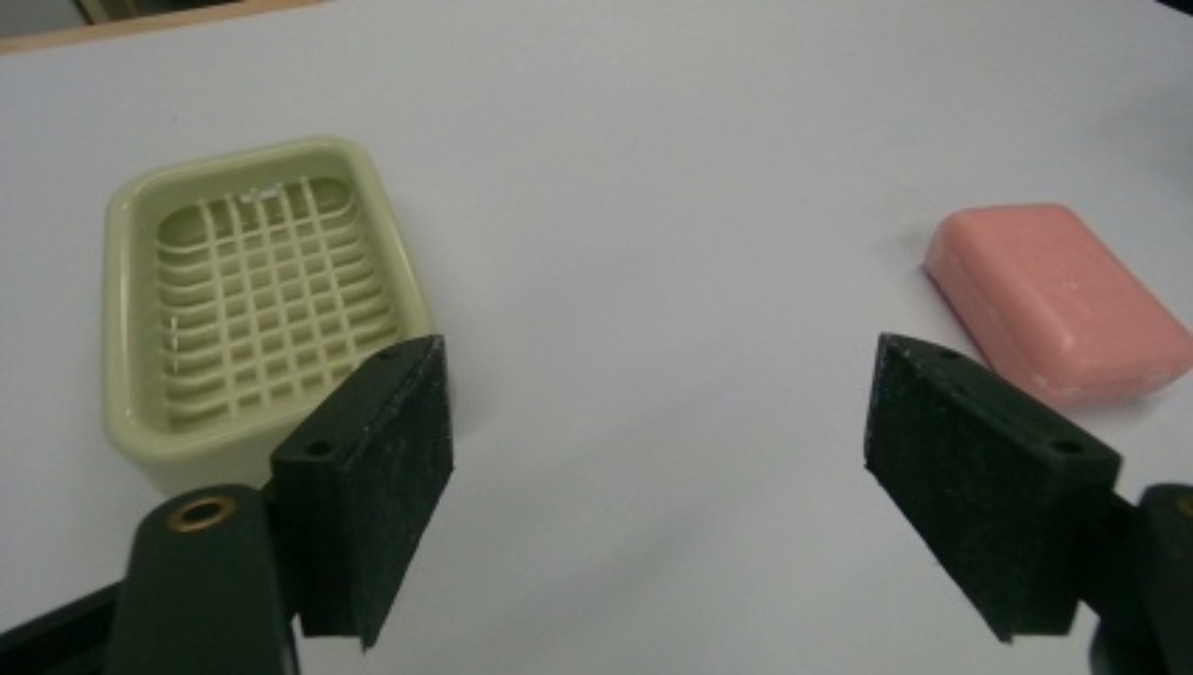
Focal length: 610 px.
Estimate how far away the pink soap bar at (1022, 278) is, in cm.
19.8
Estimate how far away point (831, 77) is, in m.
0.333
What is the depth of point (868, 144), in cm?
29.6
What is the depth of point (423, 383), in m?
0.087
